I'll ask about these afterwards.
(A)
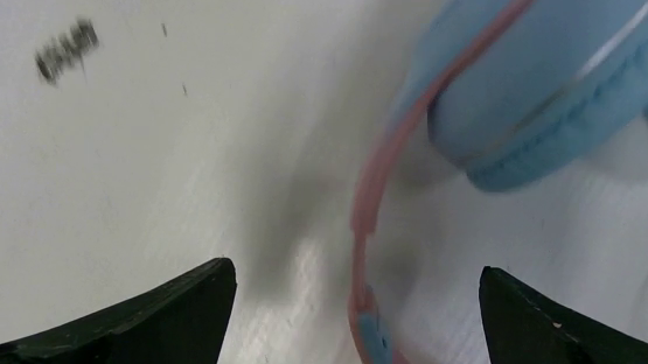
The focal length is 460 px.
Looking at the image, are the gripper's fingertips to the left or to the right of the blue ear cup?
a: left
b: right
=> a
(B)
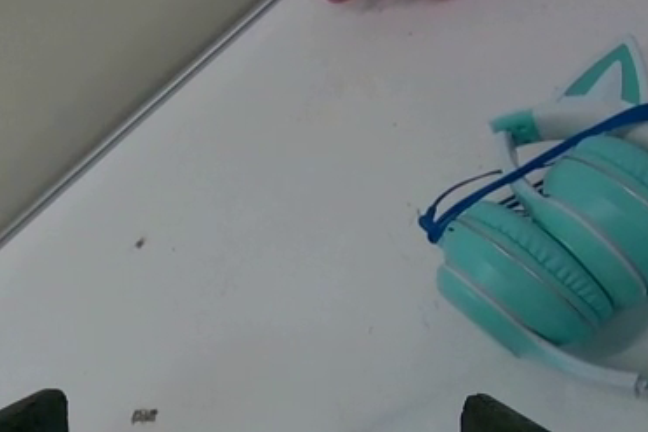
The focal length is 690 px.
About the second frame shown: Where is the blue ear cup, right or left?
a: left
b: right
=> b
